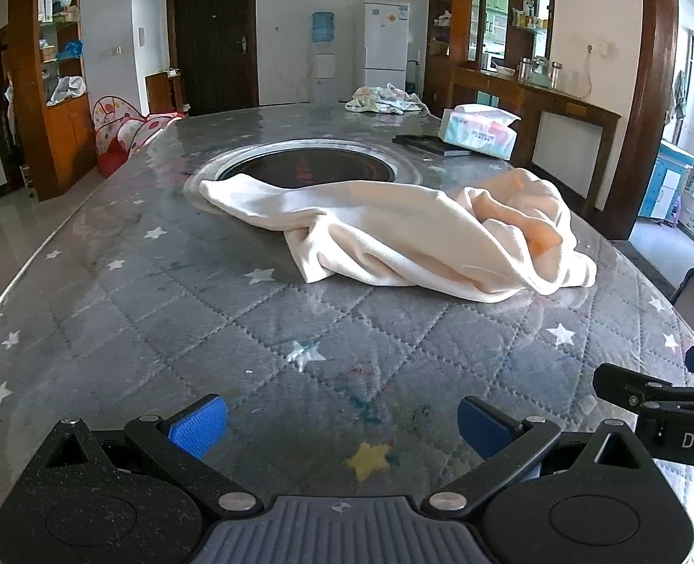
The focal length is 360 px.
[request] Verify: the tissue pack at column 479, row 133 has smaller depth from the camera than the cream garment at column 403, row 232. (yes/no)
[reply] no
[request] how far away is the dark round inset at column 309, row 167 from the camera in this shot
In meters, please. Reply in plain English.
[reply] The camera is separated from the dark round inset at column 309, row 167 by 0.494 m.
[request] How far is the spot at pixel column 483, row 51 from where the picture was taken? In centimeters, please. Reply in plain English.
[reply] In this image, the depth of the spot at pixel column 483, row 51 is roughly 321.8 cm.
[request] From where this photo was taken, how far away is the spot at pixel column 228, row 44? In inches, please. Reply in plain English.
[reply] In camera coordinates, the spot at pixel column 228, row 44 has a depth of 135.7 in.
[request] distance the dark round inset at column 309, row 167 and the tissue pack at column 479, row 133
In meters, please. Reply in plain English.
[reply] The tissue pack at column 479, row 133 lies at a distance from the dark round inset at column 309, row 167 of about 0.288 m.
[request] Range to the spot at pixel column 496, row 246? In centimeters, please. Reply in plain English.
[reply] Seen from the camera, the spot at pixel column 496, row 246 lies at a depth of 22.5 cm.
